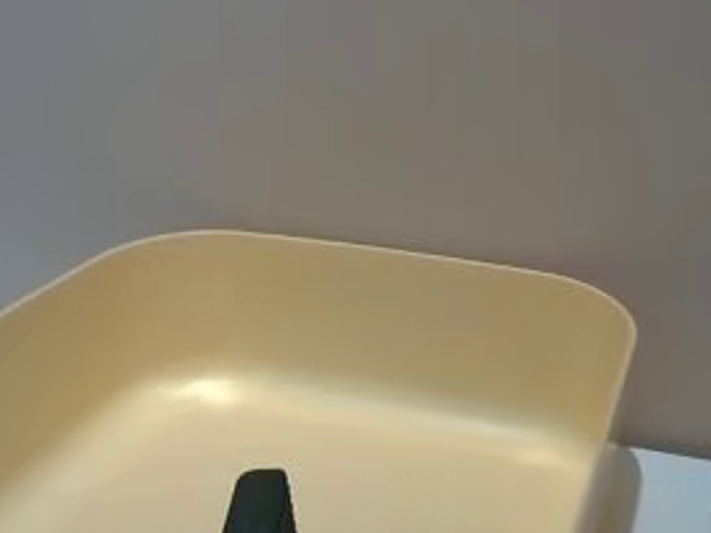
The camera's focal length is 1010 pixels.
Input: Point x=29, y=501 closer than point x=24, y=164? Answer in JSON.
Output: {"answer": true}
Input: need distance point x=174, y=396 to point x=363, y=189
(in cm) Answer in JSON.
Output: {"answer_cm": 13.8}
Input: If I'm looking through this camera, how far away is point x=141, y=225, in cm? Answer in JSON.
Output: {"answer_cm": 51.7}
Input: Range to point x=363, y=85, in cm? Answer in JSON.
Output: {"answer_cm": 43.2}
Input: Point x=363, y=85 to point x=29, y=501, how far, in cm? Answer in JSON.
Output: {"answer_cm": 22.0}
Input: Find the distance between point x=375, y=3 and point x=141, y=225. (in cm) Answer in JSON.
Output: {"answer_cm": 17.7}
